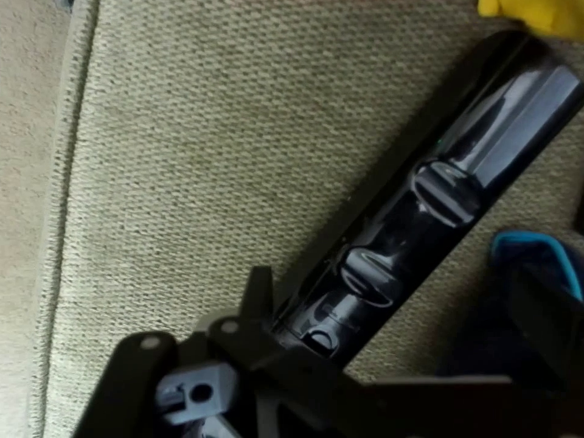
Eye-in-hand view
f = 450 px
Tell me the distance from the viewpoint to the black remote at (432, 201). Give it in mm. Digits only.

175

For the spot at (378, 410) and the woven grey-green seat at (180, 152), whose distance to the camera is larger?

woven grey-green seat at (180, 152)

How far into the scene is the spot at (205, 309), counting from the camera? Give it in mm. Digits only.

213

Quick one: depth of the spot at (401, 31)? Give it in mm. Digits only.

174

How far does the spot at (303, 238) lie from the point of view of this shot? Give it in mm. Digits only.

201

